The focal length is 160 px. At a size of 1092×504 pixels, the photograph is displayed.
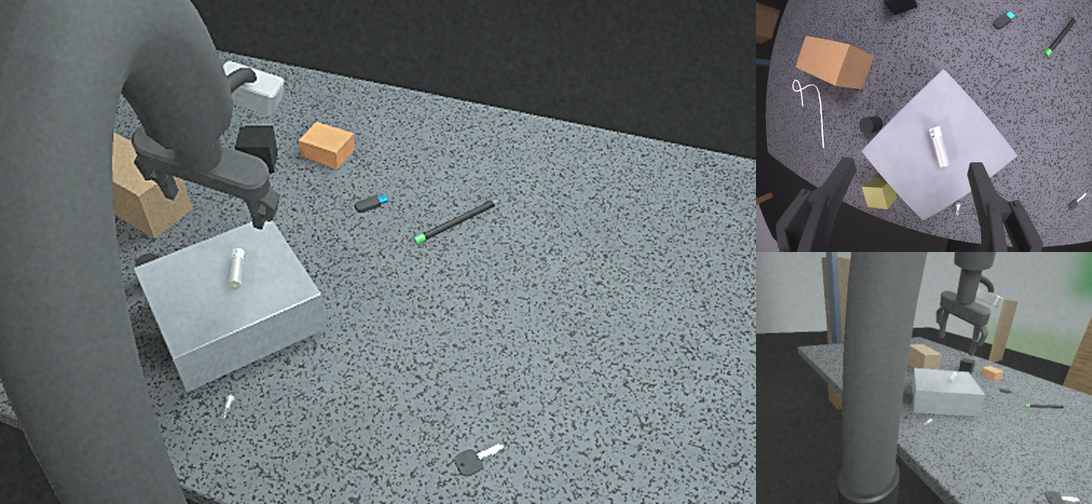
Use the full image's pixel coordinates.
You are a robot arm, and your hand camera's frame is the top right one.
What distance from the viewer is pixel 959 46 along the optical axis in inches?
9.70

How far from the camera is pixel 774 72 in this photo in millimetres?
389

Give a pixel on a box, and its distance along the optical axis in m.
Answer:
(915, 151), 0.217 m

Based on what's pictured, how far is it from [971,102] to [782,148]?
1.920 feet

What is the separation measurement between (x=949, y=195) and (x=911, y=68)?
0.212m

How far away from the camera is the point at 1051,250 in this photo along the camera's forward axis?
35.71 inches

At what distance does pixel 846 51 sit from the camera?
214 mm

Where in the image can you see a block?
[878, 193]

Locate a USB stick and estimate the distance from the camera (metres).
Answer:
(1003, 20), 0.213 metres

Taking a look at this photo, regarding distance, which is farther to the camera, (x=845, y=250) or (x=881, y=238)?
(x=845, y=250)

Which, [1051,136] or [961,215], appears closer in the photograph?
[1051,136]

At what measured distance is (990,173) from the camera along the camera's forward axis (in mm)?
196

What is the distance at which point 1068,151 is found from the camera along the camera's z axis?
216mm

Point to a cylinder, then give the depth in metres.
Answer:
(870,124), 0.263 metres

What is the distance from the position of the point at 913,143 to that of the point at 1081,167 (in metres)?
0.327

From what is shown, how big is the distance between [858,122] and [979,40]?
0.890 feet

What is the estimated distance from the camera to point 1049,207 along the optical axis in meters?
0.233

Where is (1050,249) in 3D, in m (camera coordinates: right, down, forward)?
(1.207, 1.177, 0.909)

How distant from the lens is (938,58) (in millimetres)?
257

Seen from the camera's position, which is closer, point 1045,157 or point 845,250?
point 1045,157

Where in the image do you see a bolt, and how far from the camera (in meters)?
[957, 208], 0.271 meters

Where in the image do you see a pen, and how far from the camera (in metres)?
[1060, 37], 0.188 metres

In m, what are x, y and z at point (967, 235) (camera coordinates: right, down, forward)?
(0.091, 0.229, 0.281)
